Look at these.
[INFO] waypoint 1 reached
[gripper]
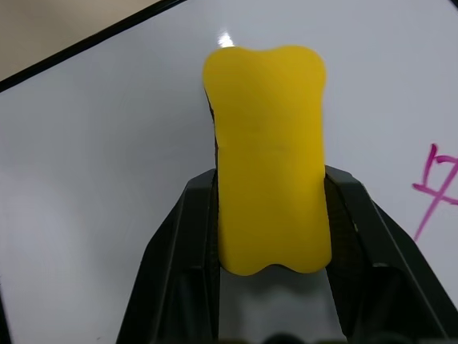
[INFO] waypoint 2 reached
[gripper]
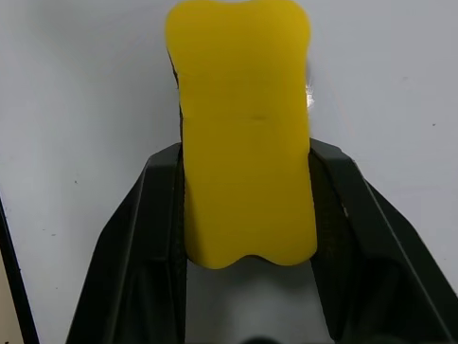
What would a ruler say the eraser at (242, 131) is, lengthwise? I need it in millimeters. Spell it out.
fifty-nine millimetres
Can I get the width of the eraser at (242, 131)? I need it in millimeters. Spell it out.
twenty-nine millimetres
